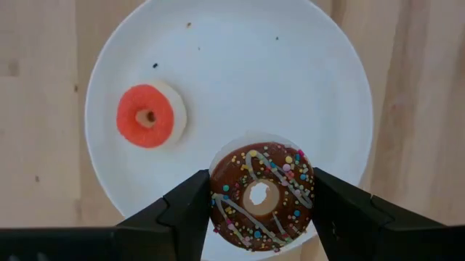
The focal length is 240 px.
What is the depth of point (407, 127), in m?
0.176
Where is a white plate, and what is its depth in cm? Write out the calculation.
Position in the image: (260, 65)
Edge pixels: (85, 116), (365, 76)
Apparent size = sqrt((365 - 85)**2 + (116 - 76)**2) = 283 px
Actual size ~ 19.3 cm
Depth = focal length * actual size / apparent size = 240 * 19.3 / 283 = 16.4 cm
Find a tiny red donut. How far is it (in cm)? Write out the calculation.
Position in the image: (142, 98)
Edge pixels: (123, 95), (167, 139)
Apparent size = sqrt((167 - 123)**2 + (139 - 95)**2) = 62 px
Actual size ~ 4.2 cm
Depth = focal length * actual size / apparent size = 240 * 4.2 / 62 = 16.3 cm
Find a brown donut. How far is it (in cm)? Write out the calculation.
Position in the image: (254, 164)
Edge pixels: (211, 196), (314, 196)
Apparent size = 314 - 211 = 103 px
Actual size ~ 4.0 cm
Depth = focal length * actual size / apparent size = 240 * 4.0 / 103 = 9.3 cm
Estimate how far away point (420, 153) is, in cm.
17.8
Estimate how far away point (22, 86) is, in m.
0.185
